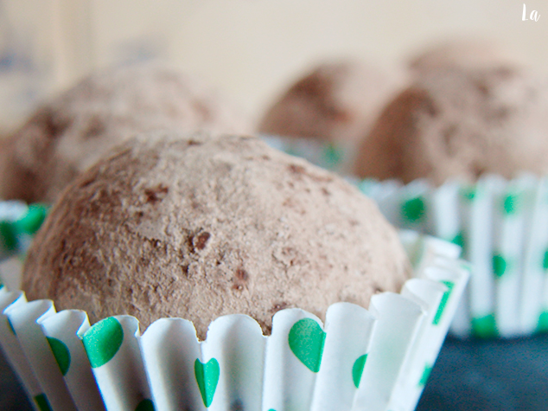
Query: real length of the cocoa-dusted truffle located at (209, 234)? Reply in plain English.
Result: A ruler laid along the cocoa-dusted truffle located at (209, 234) would read about 3.6 centimeters.
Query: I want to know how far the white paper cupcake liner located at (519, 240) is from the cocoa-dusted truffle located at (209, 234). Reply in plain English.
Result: Straight-line distance, the white paper cupcake liner located at (519, 240) to the cocoa-dusted truffle located at (209, 234): 5.8 centimeters.
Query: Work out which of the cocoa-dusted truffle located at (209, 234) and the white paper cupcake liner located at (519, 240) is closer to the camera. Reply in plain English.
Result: Between the cocoa-dusted truffle located at (209, 234) and the white paper cupcake liner located at (519, 240), the one more in the foreground is the cocoa-dusted truffle.
